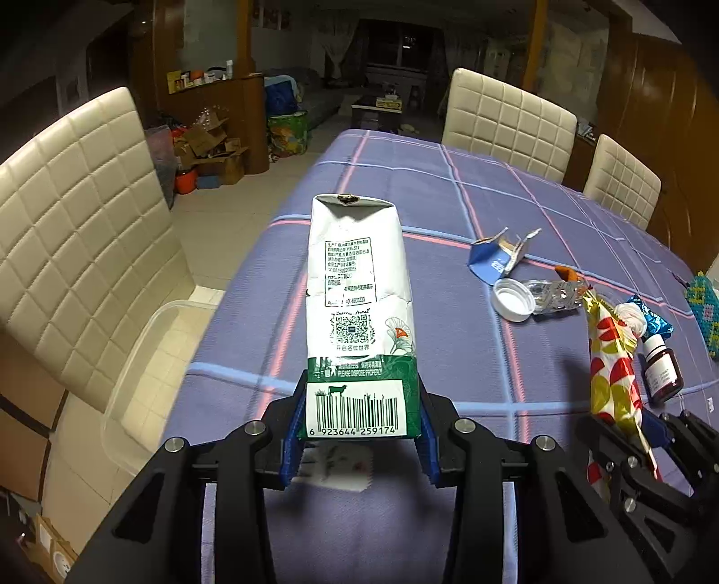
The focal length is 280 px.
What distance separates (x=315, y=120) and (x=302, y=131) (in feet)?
3.106

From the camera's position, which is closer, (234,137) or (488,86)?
(488,86)

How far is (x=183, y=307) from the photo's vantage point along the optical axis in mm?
366

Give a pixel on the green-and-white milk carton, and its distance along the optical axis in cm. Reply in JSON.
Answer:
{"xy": [360, 310], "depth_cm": 9.8}

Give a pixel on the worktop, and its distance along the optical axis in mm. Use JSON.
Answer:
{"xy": [472, 360], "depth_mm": 173}

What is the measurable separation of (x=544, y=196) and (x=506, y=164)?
0.441 feet

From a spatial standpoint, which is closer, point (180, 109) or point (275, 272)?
point (275, 272)

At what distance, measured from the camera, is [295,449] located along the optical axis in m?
0.077

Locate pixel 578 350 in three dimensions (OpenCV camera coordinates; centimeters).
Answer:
(19.2, 3.9, 18.4)

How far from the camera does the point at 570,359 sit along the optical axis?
17.7 centimetres

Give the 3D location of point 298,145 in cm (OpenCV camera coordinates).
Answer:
(-58.2, -150.8, 225.4)

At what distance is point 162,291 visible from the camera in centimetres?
47.1

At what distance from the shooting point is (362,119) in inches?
105.46

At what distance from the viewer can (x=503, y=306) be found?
0.640 ft

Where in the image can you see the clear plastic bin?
(148, 382)

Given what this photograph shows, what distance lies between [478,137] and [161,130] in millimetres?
2015

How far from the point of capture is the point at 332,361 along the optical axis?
89mm

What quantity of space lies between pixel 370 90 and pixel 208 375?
5.771 metres

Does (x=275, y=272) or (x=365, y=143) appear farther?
(x=365, y=143)

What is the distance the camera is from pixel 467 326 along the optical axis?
0.192m
